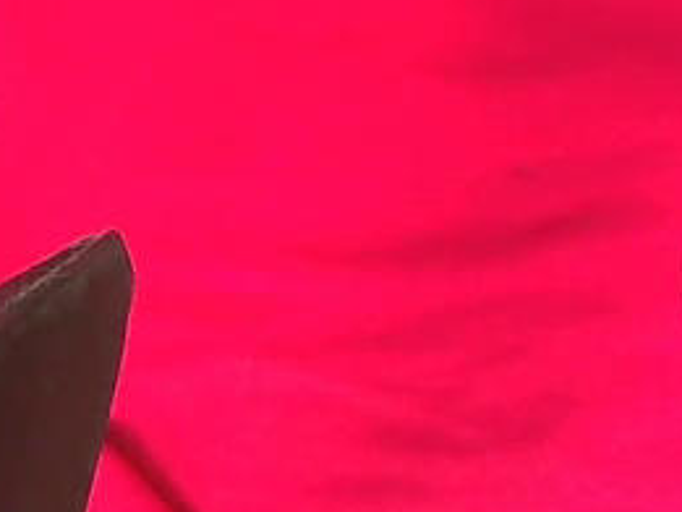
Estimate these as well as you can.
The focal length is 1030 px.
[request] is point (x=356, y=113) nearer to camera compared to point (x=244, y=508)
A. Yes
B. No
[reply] A.
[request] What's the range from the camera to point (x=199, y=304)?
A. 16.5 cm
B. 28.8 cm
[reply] B.
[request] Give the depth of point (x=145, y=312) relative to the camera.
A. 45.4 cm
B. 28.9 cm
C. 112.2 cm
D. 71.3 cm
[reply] B.
